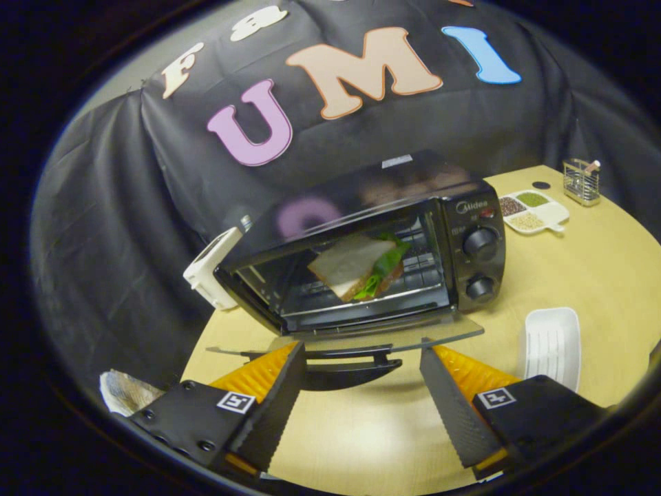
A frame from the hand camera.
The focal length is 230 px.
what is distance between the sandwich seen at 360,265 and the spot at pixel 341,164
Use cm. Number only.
46.8
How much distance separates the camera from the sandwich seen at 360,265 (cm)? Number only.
28.9
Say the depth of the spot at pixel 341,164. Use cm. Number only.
63.7
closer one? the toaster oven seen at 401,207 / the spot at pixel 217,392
spot at pixel 217,392
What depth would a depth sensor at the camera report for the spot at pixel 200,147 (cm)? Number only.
65.5
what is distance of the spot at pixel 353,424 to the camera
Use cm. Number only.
19.5
